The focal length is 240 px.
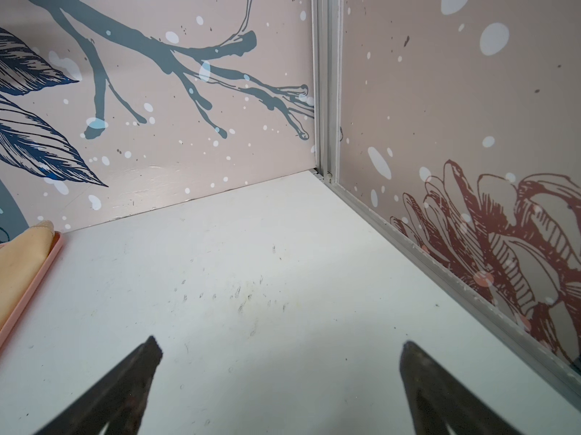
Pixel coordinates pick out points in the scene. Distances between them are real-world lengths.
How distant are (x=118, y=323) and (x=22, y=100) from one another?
0.391 metres

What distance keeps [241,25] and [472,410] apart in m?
0.507

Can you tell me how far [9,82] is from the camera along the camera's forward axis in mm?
340

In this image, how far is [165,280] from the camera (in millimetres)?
285

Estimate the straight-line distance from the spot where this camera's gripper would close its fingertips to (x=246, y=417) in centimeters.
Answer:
12.3

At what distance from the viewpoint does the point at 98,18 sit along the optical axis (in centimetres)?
34.3

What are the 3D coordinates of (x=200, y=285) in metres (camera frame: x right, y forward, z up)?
(-0.105, 0.278, -0.074)

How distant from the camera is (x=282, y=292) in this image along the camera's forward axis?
27.0cm

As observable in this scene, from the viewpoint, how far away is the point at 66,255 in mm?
321

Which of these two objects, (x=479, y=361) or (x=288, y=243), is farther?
(x=288, y=243)

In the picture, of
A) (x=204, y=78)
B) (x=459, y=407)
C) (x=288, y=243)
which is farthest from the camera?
(x=204, y=78)

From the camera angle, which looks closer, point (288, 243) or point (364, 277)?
point (364, 277)

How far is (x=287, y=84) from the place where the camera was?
1.583 ft

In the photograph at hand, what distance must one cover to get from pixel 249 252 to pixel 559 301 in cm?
30.9

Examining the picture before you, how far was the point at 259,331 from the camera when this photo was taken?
23.3cm

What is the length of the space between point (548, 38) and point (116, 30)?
0.512 metres

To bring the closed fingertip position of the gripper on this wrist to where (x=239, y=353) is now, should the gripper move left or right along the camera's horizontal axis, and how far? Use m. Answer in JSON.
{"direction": "left", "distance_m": 0.039}

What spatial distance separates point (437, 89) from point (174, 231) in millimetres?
389

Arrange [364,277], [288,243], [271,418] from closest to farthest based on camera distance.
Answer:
[271,418]
[364,277]
[288,243]

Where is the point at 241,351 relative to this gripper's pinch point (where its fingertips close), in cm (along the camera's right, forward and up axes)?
(-3.8, 12.2, -6.2)

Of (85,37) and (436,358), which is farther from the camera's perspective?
(85,37)

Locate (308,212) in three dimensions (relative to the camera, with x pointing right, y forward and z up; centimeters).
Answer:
(2.8, 40.1, 0.7)

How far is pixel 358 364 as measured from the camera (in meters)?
0.209

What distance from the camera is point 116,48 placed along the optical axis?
36.7cm

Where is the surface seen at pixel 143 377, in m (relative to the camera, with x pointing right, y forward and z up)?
(-0.055, 0.087, -0.056)

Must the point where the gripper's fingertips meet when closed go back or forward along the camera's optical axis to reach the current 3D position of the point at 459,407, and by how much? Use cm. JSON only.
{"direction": "back", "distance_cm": 2.9}

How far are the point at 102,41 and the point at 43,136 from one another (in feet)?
0.602
